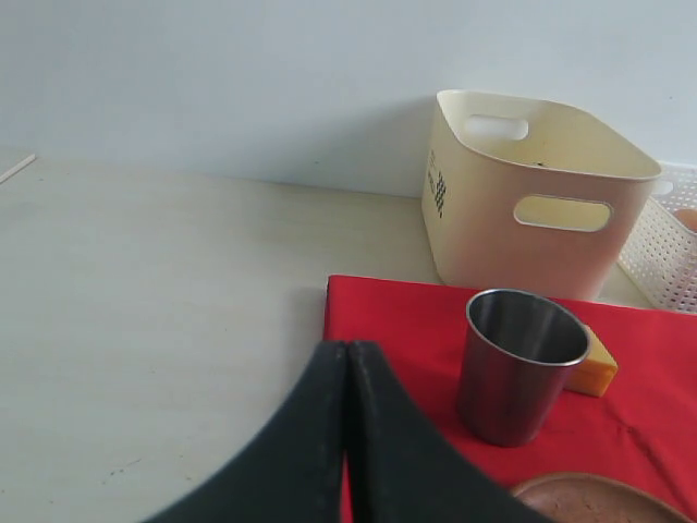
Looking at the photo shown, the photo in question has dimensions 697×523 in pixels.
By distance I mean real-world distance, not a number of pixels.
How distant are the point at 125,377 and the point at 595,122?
1.716 feet

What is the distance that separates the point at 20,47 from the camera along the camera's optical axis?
62.0cm

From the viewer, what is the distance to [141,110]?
655 millimetres

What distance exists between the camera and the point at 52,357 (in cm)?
39.4

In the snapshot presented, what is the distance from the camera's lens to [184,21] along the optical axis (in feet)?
1.97

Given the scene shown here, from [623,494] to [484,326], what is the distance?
0.12 metres

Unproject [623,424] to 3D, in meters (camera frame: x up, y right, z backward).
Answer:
(-0.130, 0.192, -0.376)

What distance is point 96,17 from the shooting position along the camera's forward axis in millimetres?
601

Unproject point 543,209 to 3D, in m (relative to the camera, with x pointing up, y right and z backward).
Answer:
(0.032, 0.225, -0.615)

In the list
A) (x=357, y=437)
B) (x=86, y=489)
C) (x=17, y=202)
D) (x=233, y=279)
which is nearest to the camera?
(x=357, y=437)

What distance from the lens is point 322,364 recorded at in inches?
4.00

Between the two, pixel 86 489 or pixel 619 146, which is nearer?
pixel 86 489

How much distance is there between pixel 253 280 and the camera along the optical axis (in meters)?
0.51

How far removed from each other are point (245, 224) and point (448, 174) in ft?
0.75

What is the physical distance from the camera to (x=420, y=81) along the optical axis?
62.7cm

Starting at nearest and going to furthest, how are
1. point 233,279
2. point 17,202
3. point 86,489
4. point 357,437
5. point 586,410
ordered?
point 357,437 < point 86,489 < point 586,410 < point 233,279 < point 17,202

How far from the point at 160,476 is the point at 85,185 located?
0.42m

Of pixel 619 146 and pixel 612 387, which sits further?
pixel 619 146

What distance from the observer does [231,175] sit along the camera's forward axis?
0.70 meters

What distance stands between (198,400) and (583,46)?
0.54 meters

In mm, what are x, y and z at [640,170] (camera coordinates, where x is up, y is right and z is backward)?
(60, 264, -485)

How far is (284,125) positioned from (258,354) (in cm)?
33.1

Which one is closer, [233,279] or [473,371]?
[473,371]
